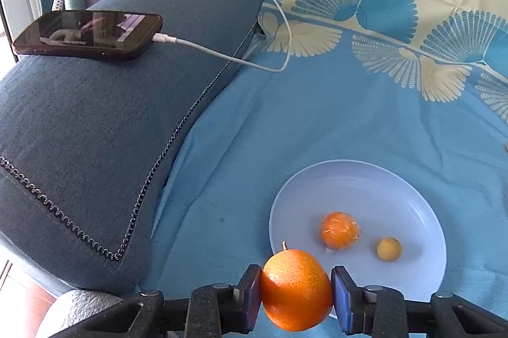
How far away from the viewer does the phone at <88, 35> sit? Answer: ~22.7 centimeters
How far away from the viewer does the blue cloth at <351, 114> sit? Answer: ~46.8 centimeters
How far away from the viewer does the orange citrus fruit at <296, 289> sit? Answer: ~12.5 centimeters
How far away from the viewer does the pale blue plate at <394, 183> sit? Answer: ~37.8 centimeters
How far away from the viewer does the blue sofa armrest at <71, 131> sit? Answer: ~19.8 centimeters
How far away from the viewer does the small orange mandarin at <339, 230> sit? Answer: ~31.3 centimeters
